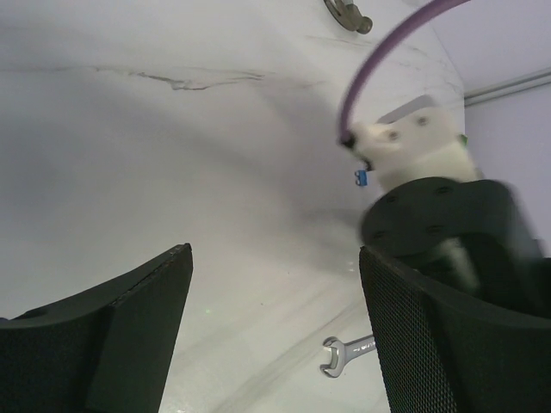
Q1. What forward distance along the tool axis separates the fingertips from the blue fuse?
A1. 0.197 meters

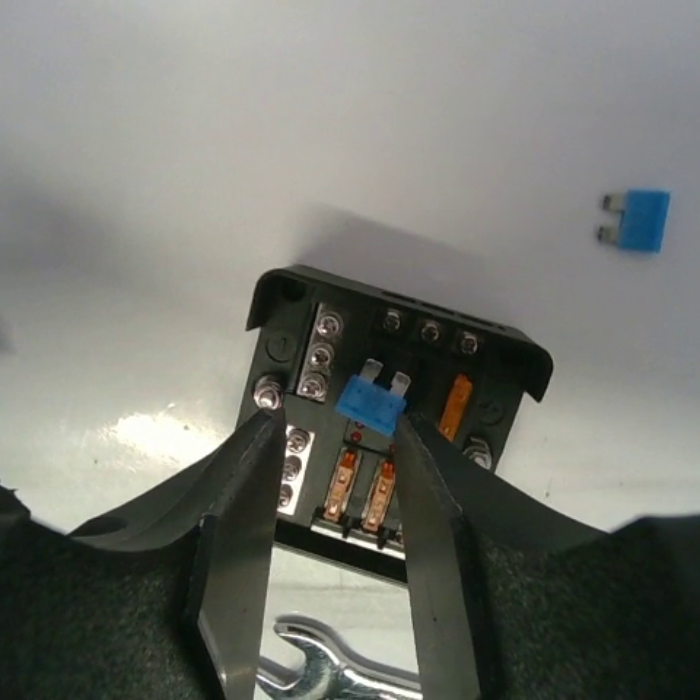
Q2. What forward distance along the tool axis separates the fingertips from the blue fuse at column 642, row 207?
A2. 0.066 meters

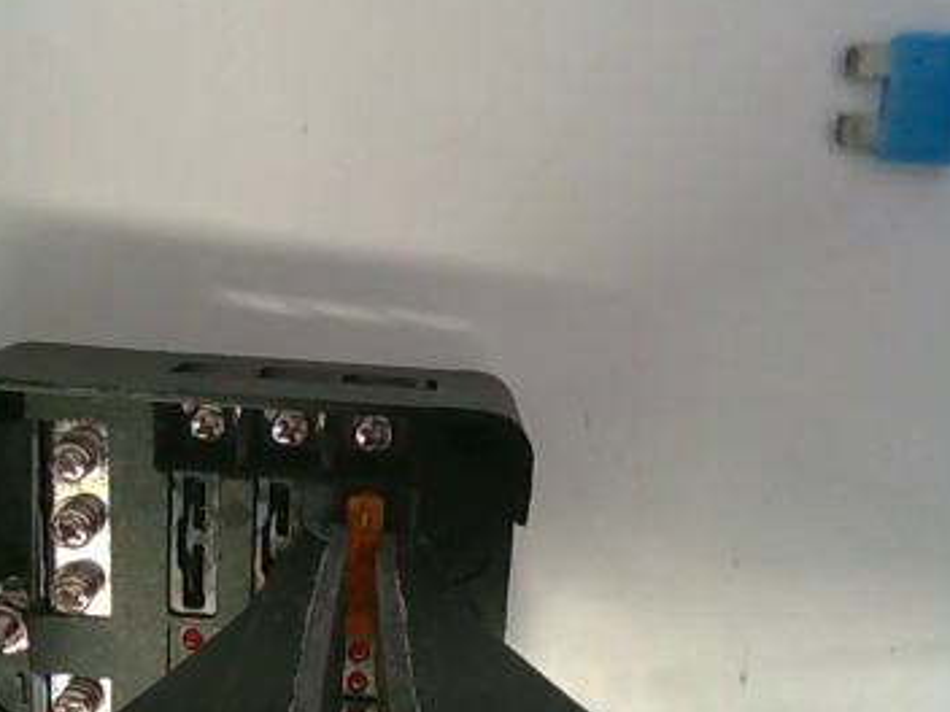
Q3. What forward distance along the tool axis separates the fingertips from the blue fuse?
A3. 0.056 meters

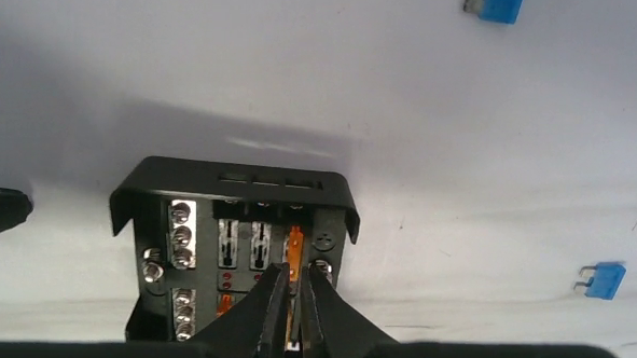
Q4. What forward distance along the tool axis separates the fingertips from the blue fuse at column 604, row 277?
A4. 0.028 meters

